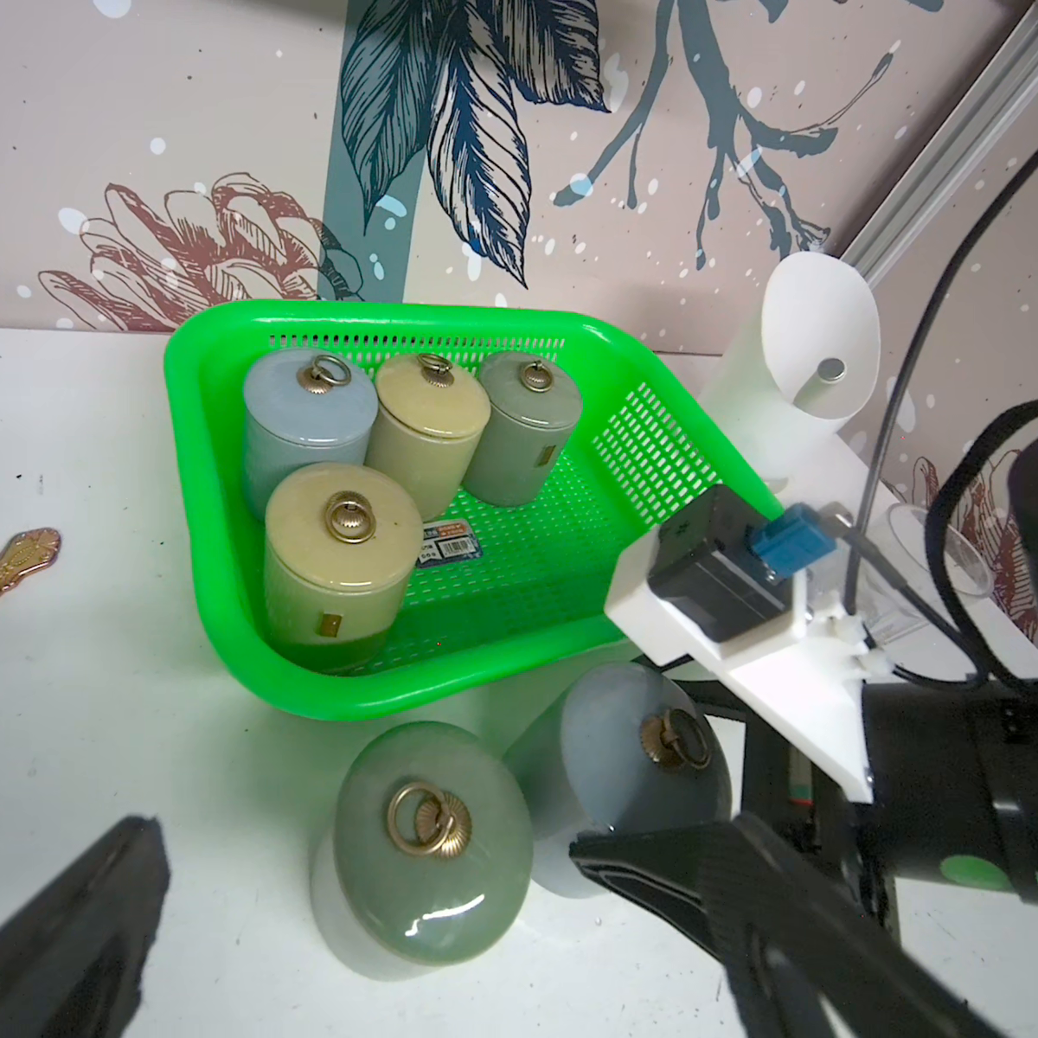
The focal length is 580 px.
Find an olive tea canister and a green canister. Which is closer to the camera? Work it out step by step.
Olive tea canister: at (341, 521), depth ≈ 28.2 cm
Green canister: at (531, 391), depth ≈ 40.6 cm
Compare the depths: 28.2 < 40.6
Answer: olive tea canister
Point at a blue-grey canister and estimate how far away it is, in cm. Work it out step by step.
Location: (312, 401)
Opposite edges: (245, 434), (368, 434)
Apparent size = 368 - 245 = 123 px
True size ≈ 7.0 cm
Depth = focal length × true size / apparent size = 580 × 7.0 / 123 = 33.0 cm
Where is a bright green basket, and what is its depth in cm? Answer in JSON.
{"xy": [509, 611], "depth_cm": 40.1}
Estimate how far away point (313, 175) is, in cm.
48.5
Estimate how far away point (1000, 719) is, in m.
0.168
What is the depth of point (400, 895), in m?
0.202
